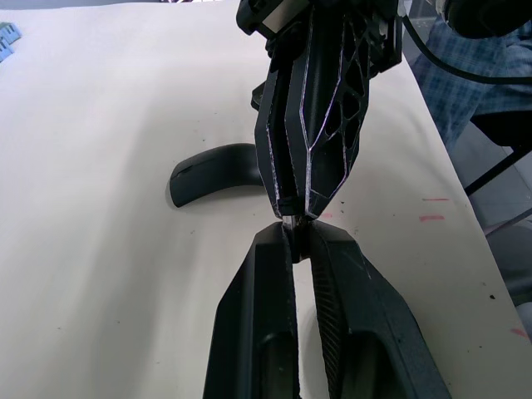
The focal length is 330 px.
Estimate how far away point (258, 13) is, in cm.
12.0
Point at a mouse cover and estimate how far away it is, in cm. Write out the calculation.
Location: (211, 169)
Edge pixels: (207, 150), (217, 191)
Size in pixels = √((217 - 207)² + (191 - 150)²) = 42 px
True size ≈ 4.0 cm
Distance from the camera = focal length · true size / size in pixels = 330 · 4.0 / 42 = 31.4 cm
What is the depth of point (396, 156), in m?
0.31
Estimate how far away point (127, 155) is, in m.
0.34
